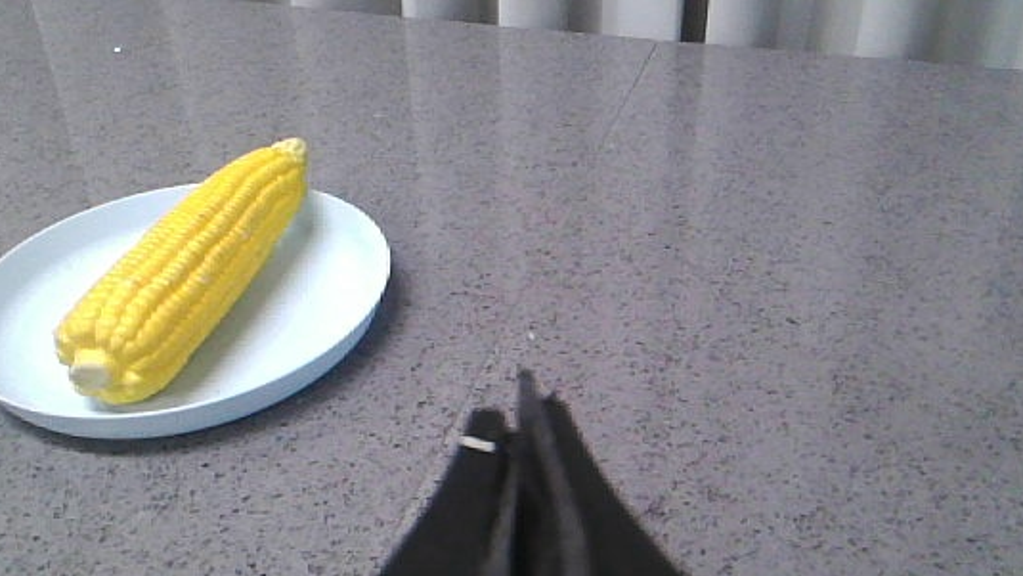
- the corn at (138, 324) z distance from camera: 359 mm
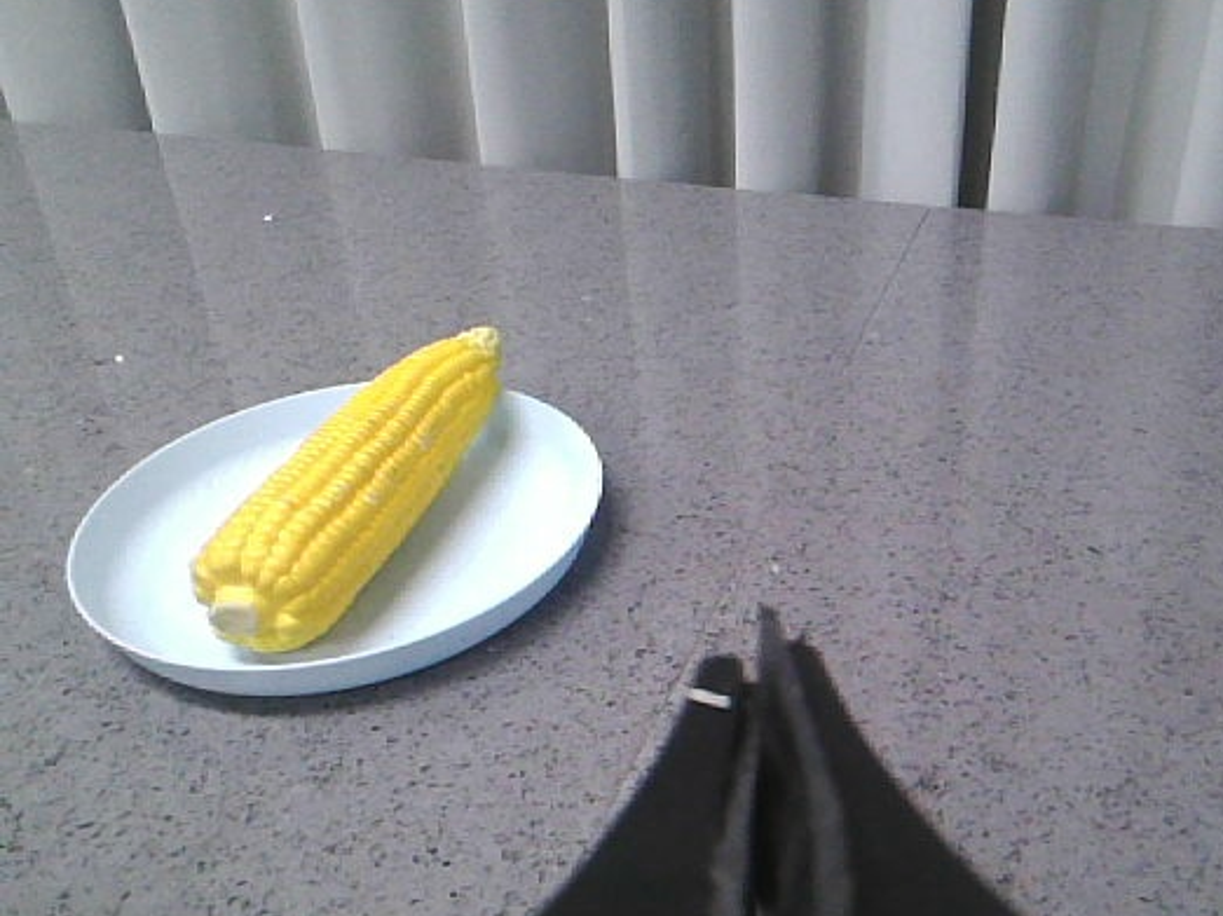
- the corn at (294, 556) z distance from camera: 360 mm
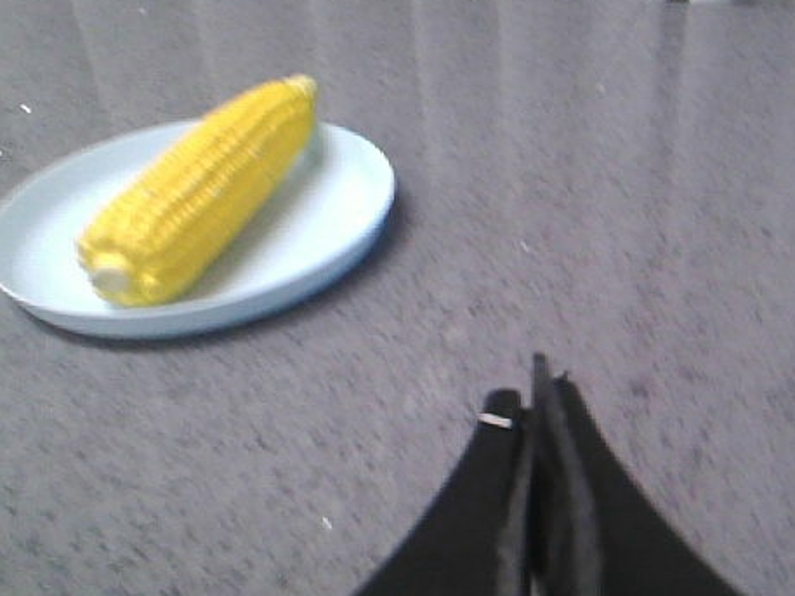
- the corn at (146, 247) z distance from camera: 345 mm
